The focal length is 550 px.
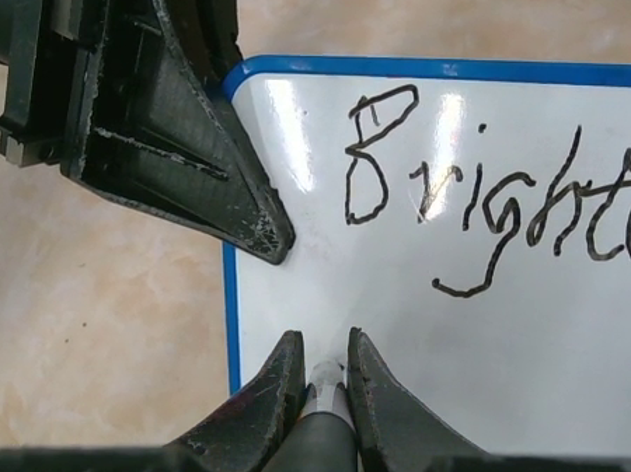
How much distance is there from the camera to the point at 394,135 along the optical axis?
0.176 meters

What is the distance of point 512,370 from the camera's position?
6.95 inches

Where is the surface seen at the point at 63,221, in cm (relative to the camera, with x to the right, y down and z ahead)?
(-18.4, -1.0, 41.2)

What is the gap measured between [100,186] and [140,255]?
0.174 m

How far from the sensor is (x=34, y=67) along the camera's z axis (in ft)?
0.601

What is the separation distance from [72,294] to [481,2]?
33.8 cm

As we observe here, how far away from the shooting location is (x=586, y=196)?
0.154 metres

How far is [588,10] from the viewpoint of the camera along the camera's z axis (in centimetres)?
33.4

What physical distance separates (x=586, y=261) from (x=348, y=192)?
7.8cm

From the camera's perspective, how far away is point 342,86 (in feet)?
0.589

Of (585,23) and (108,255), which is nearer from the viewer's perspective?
(585,23)

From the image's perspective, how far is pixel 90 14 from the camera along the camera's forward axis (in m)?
0.179

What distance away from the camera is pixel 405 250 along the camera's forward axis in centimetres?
18.4

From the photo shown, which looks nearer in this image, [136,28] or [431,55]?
[136,28]

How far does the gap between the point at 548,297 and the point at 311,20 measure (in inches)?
12.27

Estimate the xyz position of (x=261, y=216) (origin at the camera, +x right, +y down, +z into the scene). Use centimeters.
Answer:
(-1.9, -0.7, 19.9)

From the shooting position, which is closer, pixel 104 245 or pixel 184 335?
pixel 184 335

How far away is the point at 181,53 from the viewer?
183mm

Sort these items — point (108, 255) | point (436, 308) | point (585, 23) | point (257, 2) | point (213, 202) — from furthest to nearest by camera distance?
point (257, 2) > point (108, 255) > point (585, 23) > point (213, 202) > point (436, 308)

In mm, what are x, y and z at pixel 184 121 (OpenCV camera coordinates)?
(-46, -40, 197)

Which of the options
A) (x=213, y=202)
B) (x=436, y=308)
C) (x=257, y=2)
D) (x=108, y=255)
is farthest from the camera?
(x=257, y=2)

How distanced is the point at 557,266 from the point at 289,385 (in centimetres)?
9.6
